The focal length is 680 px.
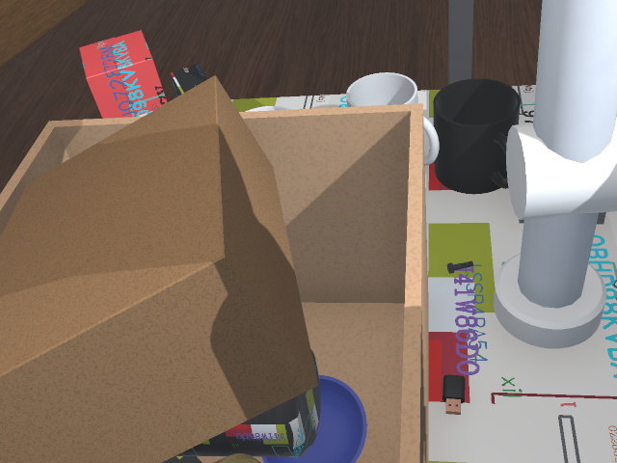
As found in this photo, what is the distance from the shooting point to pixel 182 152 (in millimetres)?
395

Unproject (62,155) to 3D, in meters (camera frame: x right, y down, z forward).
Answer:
(-0.201, -0.062, 0.559)

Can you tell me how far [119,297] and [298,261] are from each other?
0.339 m

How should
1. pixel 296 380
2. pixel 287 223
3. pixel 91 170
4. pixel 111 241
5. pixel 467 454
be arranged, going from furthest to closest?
1. pixel 287 223
2. pixel 467 454
3. pixel 91 170
4. pixel 111 241
5. pixel 296 380

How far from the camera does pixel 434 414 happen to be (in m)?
0.564

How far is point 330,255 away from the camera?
0.614m

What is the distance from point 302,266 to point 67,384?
0.346 metres

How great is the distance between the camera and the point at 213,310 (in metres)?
0.290

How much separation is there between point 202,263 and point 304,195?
0.292m

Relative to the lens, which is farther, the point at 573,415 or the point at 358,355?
the point at 358,355

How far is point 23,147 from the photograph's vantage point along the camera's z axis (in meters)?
2.661

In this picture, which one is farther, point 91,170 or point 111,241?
point 91,170

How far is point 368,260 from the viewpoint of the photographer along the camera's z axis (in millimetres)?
613

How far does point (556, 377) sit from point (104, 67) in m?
0.505

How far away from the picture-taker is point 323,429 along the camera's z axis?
0.543m

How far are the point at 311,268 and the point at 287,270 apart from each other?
0.806ft

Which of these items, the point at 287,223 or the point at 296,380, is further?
the point at 287,223

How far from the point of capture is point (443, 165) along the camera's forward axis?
74.4cm

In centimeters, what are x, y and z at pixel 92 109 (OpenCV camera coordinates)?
(-88.3, -49.7, 279.2)

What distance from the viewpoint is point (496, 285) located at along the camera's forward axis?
24.00 inches

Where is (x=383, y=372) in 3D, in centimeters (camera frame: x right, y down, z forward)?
(6.5, 12.3, 59.6)

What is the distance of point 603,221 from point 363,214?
10.71 inches

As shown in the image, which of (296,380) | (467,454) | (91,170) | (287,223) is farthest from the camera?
(287,223)
